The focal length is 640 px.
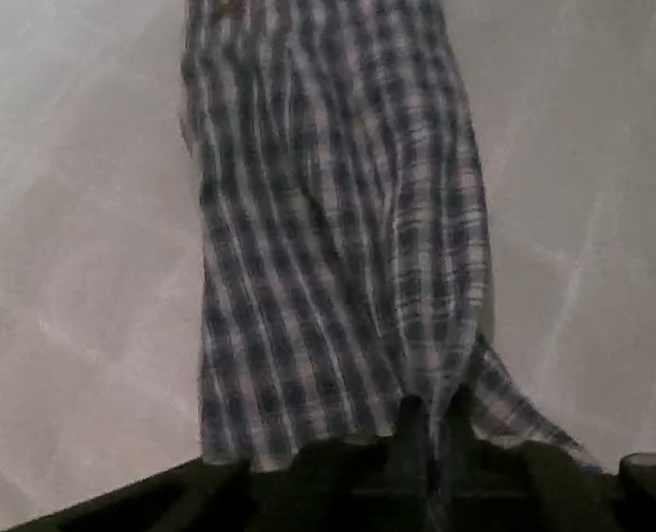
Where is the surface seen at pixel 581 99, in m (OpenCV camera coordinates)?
(0.094, -0.063, 0.225)

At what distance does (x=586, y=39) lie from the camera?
0.773 feet

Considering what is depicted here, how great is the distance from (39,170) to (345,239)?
0.375ft

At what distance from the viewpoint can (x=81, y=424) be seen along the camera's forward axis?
18.3 centimetres

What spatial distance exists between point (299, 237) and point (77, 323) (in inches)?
3.01

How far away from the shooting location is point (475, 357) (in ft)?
0.61

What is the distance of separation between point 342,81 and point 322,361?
0.10 metres

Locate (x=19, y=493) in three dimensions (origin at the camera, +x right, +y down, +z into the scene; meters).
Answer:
(-0.097, 0.068, 0.175)

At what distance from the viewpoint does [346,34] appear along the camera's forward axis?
230 millimetres

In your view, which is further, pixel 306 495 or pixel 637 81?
pixel 637 81

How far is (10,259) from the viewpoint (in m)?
0.20

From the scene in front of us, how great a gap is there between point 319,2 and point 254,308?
0.12 m

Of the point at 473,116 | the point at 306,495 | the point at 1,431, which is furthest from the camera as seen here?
the point at 473,116

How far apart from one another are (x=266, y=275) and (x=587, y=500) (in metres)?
0.13

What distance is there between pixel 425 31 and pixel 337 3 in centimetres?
3.7

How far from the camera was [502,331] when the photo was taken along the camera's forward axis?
7.56 inches

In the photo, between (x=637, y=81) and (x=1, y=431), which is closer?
(x=1, y=431)

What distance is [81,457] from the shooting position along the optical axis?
0.589 ft

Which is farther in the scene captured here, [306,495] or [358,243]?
[358,243]

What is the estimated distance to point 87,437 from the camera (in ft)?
0.60

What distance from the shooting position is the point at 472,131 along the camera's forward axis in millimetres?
212

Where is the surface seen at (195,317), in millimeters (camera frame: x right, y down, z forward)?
(-41, 16, 195)

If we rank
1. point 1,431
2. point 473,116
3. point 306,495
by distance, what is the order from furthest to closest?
point 473,116 → point 1,431 → point 306,495
